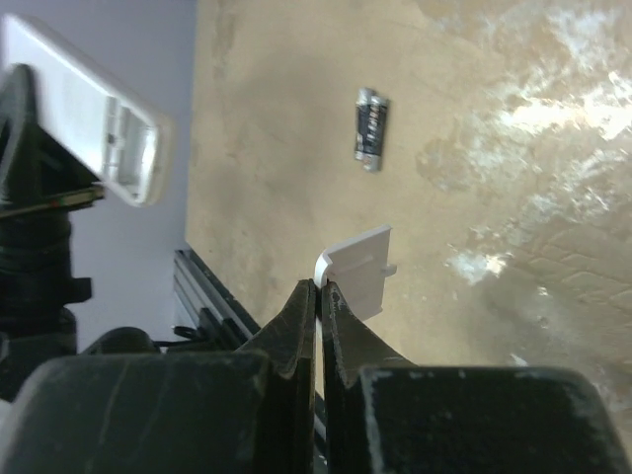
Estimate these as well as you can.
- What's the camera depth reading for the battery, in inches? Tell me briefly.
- About 8.9 in from the camera.
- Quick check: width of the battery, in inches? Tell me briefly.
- 0.7 in, roughly.
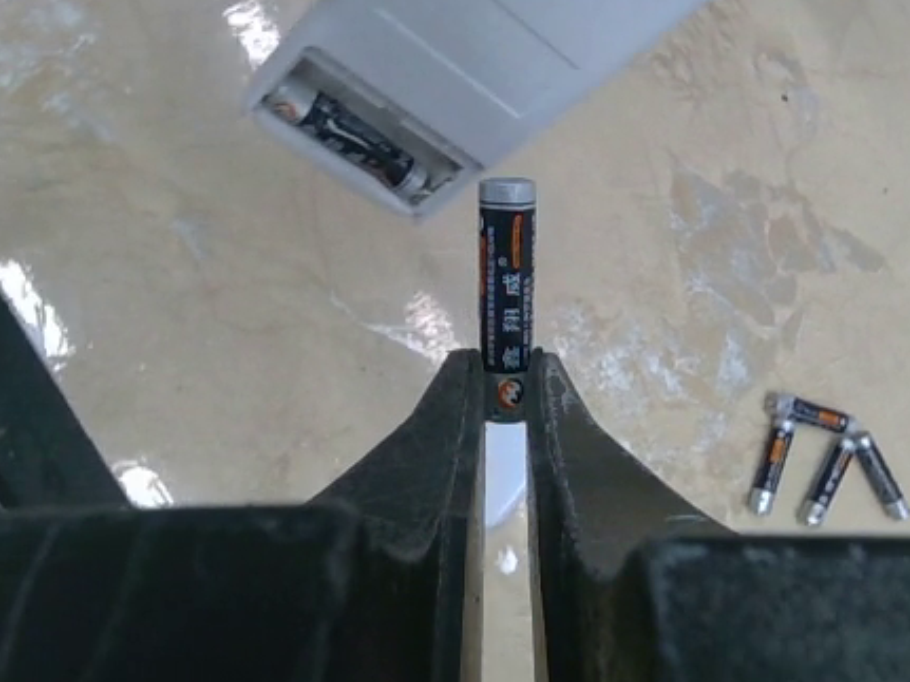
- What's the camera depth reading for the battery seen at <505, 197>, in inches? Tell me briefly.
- About 5.4 in from the camera.
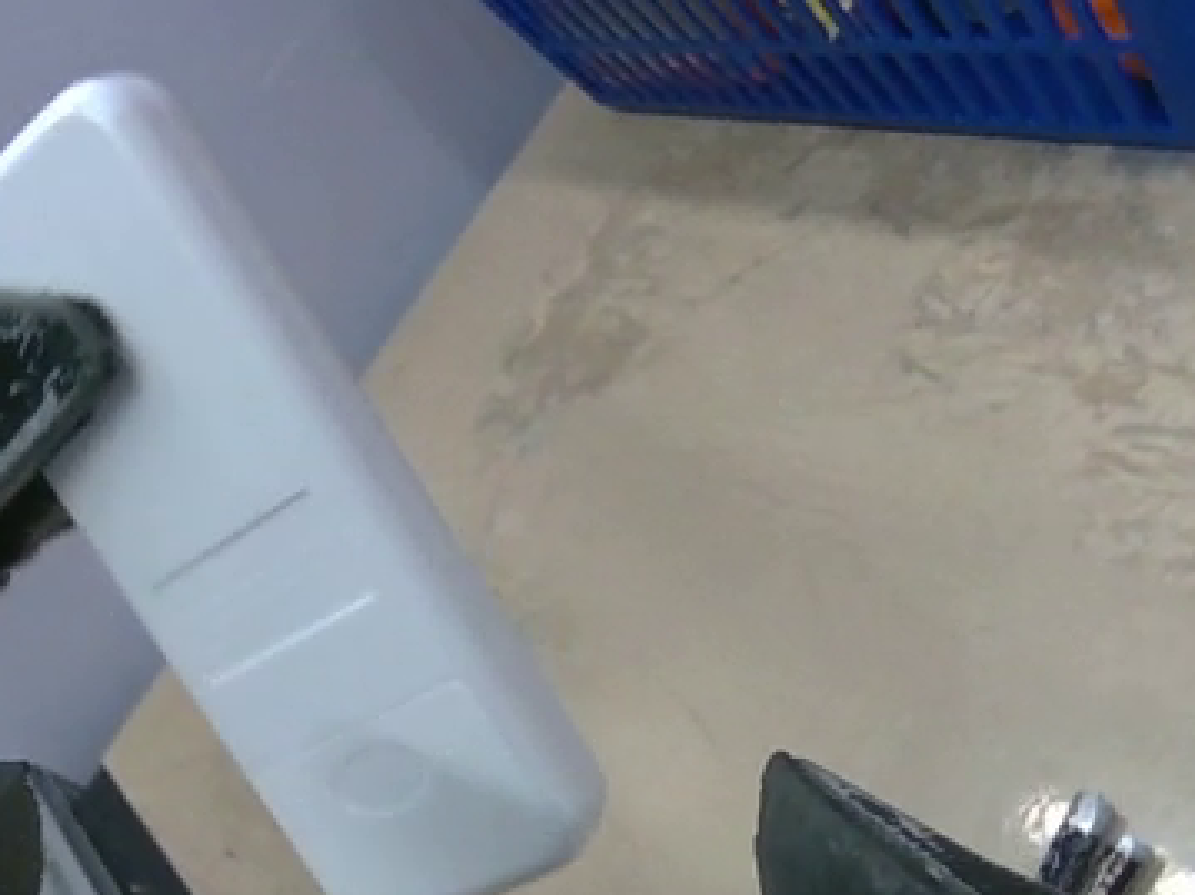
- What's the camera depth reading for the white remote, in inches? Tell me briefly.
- About 7.5 in from the camera.
